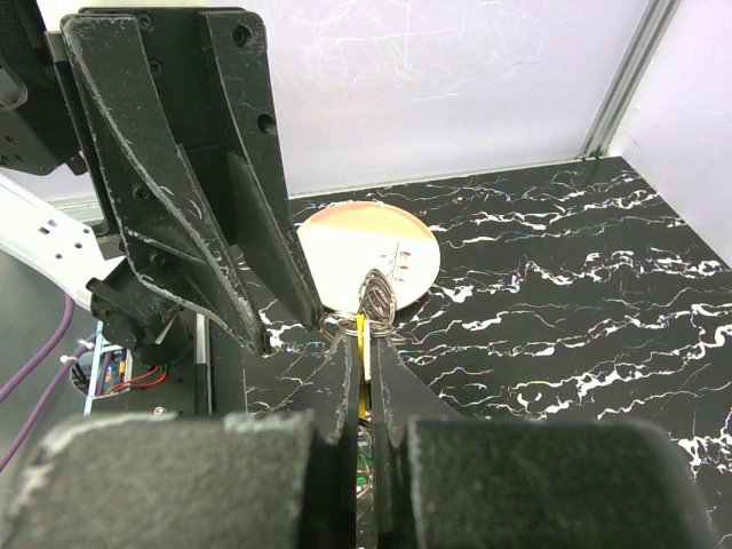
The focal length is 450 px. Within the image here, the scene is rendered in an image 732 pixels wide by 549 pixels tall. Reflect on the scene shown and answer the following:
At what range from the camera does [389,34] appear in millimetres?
621

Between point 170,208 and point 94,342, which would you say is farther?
point 94,342

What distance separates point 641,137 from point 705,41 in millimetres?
167

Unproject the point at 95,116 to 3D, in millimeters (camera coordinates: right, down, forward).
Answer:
(-96, -57, 155)

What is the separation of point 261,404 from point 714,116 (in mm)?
740

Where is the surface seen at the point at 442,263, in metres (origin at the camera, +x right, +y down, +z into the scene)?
(0.102, -0.022, 0.639)

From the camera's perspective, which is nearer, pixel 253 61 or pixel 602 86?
pixel 253 61

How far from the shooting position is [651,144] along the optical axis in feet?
2.479

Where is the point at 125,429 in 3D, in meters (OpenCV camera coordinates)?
(-0.019, 0.011, 0.034)

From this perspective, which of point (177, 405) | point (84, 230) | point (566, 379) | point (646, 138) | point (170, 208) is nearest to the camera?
point (170, 208)

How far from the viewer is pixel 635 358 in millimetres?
551

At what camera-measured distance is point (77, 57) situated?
13.8 centimetres

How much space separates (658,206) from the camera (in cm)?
73.7

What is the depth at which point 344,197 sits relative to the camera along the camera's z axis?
2.378 feet

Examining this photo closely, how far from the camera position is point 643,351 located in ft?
1.827

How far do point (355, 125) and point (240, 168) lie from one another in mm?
582

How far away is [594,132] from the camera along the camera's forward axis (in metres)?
0.830

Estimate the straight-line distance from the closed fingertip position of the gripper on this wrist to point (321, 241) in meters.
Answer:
0.506

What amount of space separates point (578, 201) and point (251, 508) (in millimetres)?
798

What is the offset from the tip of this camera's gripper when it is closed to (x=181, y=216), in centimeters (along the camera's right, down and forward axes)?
(-6.3, -4.1, 0.4)

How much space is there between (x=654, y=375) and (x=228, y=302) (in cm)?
55.6

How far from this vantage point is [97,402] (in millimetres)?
490

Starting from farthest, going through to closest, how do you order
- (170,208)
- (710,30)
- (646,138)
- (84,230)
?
1. (646,138)
2. (710,30)
3. (84,230)
4. (170,208)

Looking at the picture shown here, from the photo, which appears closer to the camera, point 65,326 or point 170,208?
point 170,208

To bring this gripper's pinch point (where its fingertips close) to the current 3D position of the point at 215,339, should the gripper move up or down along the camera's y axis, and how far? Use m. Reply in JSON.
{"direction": "down", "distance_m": 0.055}

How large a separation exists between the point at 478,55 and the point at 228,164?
24.09 inches

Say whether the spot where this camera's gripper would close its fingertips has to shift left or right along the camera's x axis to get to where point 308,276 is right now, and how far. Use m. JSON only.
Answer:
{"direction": "left", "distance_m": 0.022}
